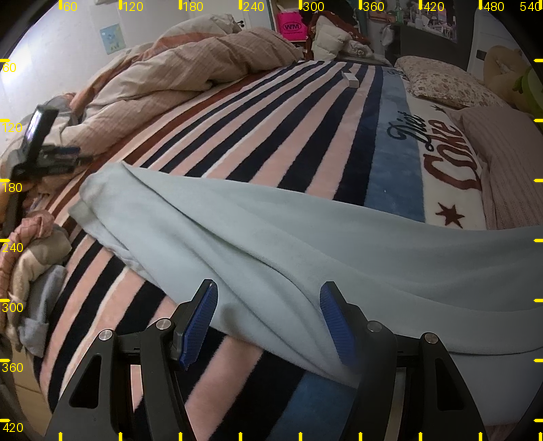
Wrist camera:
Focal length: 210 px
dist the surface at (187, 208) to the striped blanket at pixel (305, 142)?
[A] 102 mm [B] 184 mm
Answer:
B
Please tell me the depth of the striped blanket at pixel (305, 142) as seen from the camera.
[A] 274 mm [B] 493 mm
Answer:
A
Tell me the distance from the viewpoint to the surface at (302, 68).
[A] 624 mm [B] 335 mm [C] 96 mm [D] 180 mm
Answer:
A
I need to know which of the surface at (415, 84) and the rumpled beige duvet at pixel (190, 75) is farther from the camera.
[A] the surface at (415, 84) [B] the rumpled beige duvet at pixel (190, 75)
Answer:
B
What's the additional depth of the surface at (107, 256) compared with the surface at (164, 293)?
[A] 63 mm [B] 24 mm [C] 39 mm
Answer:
C
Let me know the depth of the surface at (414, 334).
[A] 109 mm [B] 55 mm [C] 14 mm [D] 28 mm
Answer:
A
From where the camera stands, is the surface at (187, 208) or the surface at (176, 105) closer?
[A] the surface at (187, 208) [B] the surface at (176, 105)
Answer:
A
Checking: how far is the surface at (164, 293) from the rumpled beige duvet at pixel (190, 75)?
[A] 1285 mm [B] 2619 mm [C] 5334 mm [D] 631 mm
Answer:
D
